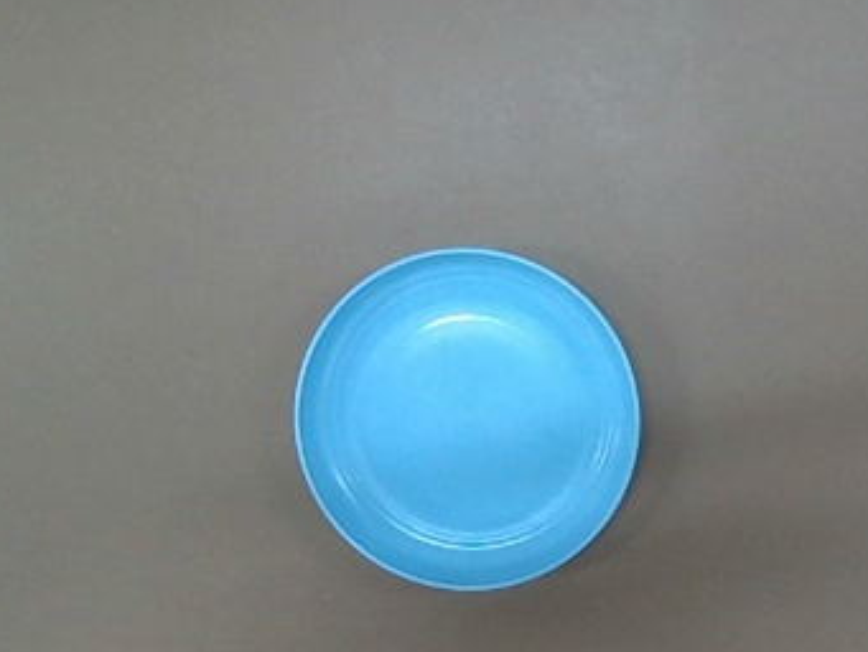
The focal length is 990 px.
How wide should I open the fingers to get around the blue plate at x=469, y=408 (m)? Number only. 0.196
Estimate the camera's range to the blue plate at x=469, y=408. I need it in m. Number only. 0.579
